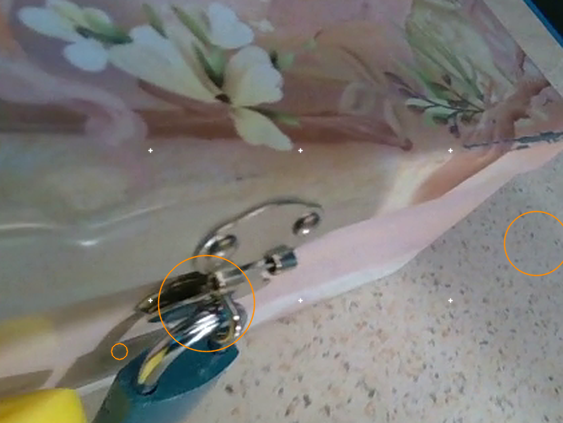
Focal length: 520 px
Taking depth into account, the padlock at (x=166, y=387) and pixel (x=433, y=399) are 0.108 meters apart.
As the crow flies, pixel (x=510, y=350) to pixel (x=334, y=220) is 0.151 meters.
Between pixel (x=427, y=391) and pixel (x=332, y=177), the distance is 0.121 meters.
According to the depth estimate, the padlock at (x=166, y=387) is 0.100 meters from the camera.
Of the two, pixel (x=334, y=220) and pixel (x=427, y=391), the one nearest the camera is pixel (x=334, y=220).
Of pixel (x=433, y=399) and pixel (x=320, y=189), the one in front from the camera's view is pixel (x=320, y=189).
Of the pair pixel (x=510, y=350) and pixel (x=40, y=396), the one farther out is pixel (x=510, y=350).
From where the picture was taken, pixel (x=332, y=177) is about 0.082 meters away.
